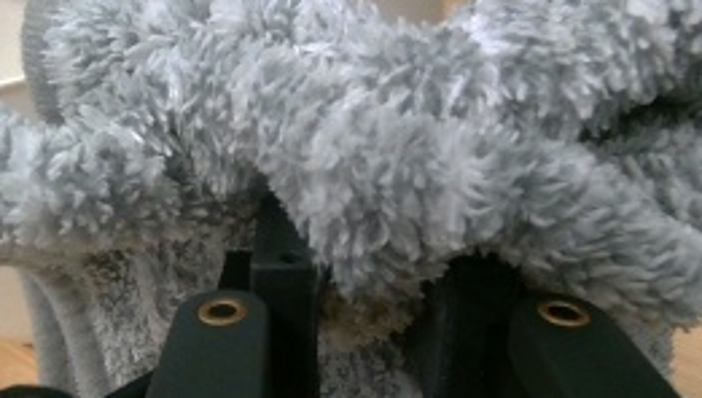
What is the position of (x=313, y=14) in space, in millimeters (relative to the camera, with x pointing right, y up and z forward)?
(-6, 27, 85)

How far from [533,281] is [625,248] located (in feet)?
0.038

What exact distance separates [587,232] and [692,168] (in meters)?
0.022

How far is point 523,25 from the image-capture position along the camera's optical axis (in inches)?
3.04

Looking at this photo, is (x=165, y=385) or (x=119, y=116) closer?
(x=165, y=385)

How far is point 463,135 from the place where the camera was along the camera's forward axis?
7.1 centimetres

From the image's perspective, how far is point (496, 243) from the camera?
0.242 ft

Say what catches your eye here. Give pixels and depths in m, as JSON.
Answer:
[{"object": "grey cloth", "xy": [377, 157], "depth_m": 0.071}]

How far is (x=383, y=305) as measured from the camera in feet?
0.277

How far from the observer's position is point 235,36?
0.082 meters

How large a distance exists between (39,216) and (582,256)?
2.79 inches

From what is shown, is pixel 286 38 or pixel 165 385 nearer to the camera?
pixel 165 385

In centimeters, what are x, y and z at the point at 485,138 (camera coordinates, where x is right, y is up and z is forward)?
(1.6, 0.7, 7.0)

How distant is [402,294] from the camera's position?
0.264ft

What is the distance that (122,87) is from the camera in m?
0.081

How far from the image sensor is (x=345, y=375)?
0.306 feet

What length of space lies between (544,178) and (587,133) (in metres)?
0.013
